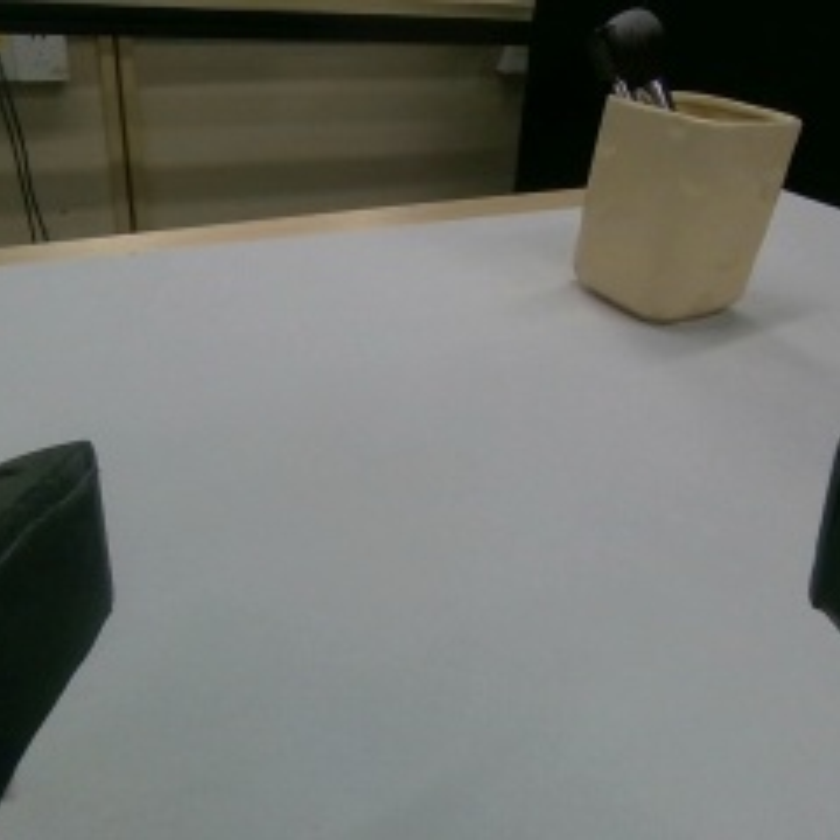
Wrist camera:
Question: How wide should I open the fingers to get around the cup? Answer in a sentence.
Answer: The real width of the cup is roughly 0.099 metres.

